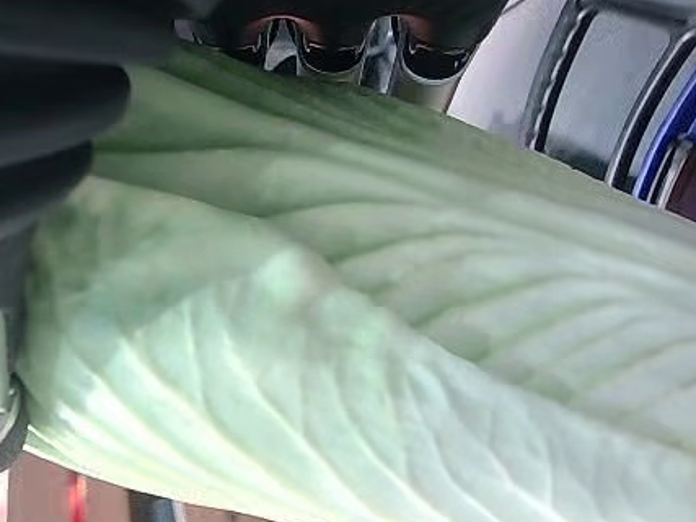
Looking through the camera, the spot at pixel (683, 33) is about 36.5 cm away.
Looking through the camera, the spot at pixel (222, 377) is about 8.1 cm away.
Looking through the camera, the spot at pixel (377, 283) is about 9.0 cm away.
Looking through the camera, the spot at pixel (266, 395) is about 8.2 cm away.
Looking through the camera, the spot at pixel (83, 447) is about 8.5 cm away.
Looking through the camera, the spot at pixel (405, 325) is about 8.8 cm away.
